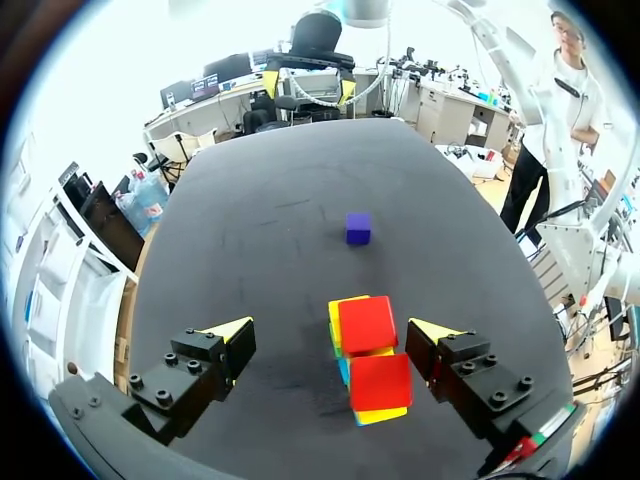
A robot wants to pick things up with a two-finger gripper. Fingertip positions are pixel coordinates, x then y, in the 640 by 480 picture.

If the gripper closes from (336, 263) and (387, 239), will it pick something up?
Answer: No

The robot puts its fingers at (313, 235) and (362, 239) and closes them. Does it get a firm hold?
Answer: No

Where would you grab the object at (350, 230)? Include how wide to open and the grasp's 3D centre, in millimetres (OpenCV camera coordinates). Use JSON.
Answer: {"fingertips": [[337, 233], [375, 233]], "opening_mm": 53, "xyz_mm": [37, -16, 292]}

